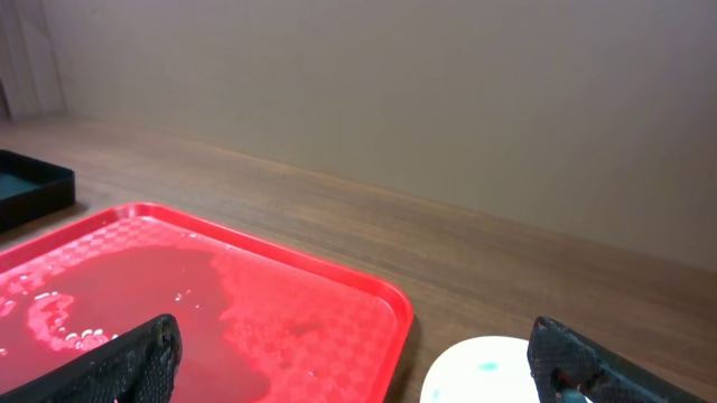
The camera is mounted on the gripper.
Quick check: how far is the spot at (389, 241) from the spot at (334, 141) (centimeters)? Number only.
Answer: 24.4
Quick check: how far is the spot at (354, 20) from the spot at (310, 188) (centimeters)? Number only.
Answer: 27.8
Quick check: how far is the spot at (485, 175) from the spot at (685, 158) (centimeters)? Number only.
Answer: 25.5
the depth at the spot at (485, 175) (centimeters)? Number only.
Answer: 58.6
The spot at (334, 141) and the spot at (354, 20): which of them is farther from the lens?
Answer: spot at (334, 141)
From where the camera is, is the spot at (685, 158) the more distant one compared to the spot at (257, 384)?
Answer: Yes
The spot at (389, 241) and the spot at (310, 188): which is further from the camera?
Answer: spot at (310, 188)
